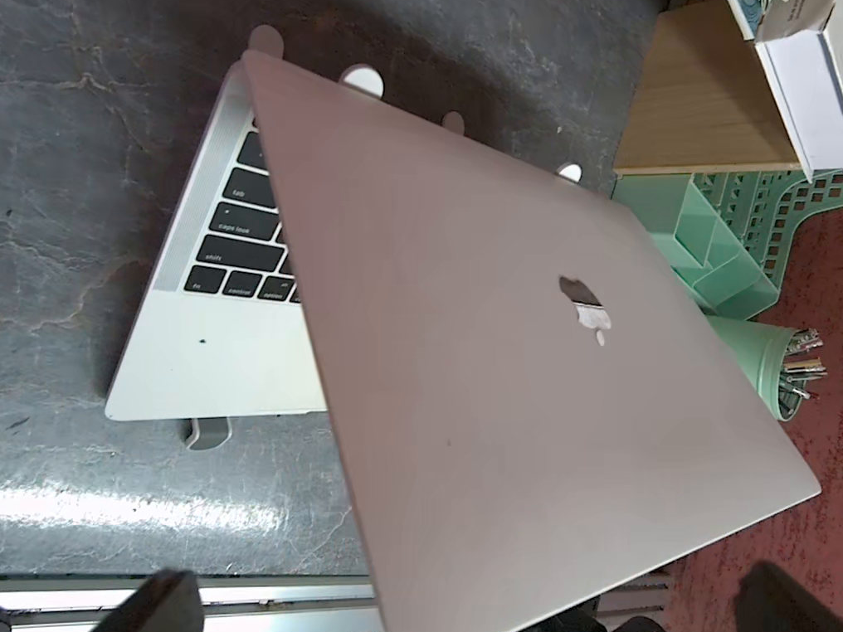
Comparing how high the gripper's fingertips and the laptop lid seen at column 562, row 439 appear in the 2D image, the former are lower.
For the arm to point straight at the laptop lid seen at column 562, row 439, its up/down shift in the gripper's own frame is 5 cm down.
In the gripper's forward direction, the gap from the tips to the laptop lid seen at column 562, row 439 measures 9 cm.
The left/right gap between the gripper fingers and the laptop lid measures 3 cm to the right.
